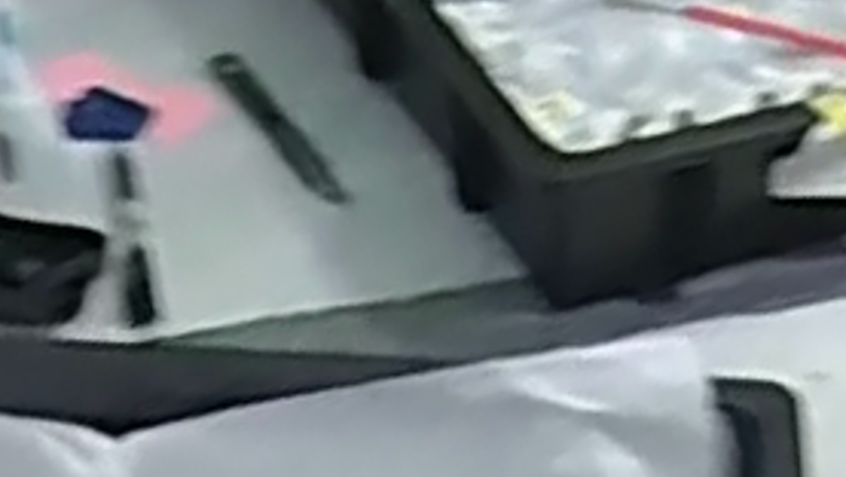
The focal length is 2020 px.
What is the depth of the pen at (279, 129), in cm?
100.8
